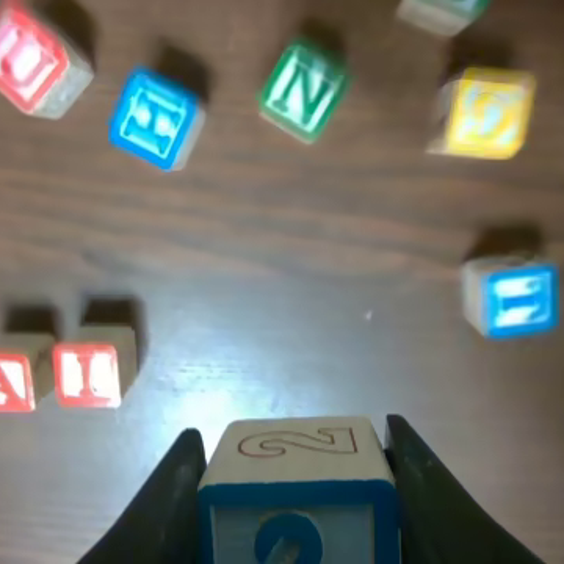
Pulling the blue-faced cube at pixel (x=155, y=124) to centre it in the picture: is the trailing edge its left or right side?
left
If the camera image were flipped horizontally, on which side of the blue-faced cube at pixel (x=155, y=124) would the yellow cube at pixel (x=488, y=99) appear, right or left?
left
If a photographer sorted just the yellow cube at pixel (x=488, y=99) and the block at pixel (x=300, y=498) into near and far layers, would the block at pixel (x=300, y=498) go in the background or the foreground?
the foreground
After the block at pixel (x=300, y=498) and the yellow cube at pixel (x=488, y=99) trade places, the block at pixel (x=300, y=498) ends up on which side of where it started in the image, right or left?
right
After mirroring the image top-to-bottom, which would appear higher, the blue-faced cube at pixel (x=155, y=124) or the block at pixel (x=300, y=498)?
the block
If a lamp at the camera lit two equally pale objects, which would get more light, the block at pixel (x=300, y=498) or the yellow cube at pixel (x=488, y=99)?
the block
